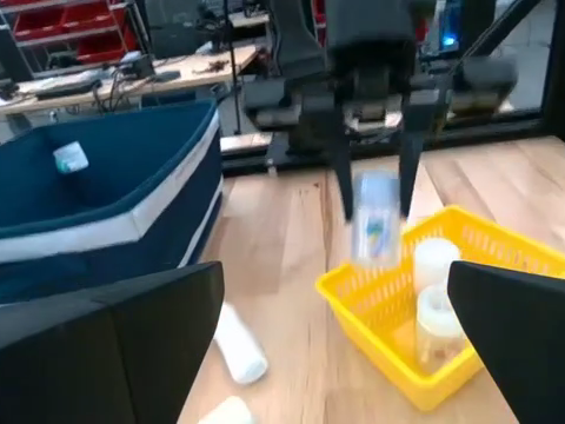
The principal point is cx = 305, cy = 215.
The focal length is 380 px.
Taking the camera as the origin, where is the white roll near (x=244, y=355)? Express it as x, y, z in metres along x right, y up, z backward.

(-0.047, -0.106, -0.288)

